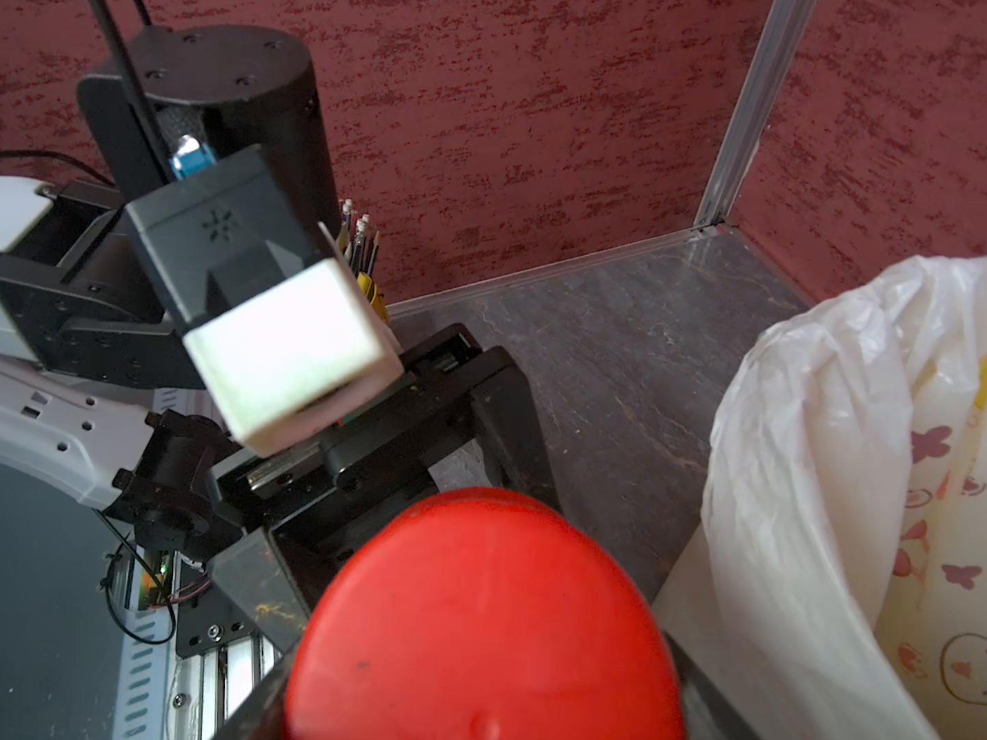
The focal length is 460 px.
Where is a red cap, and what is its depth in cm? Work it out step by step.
Pixel: (485, 696)
Endpoints: (297, 656), (668, 656)
Size in the image = 668 - 297 = 371 px
True size: about 5.9 cm
Distance = focal length * true size / size in the image = 460 * 5.9 / 371 = 7.3 cm
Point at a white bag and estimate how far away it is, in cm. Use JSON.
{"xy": [968, 368], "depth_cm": 21.5}
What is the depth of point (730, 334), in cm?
59.0
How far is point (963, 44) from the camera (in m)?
0.430
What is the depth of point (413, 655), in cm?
7.1
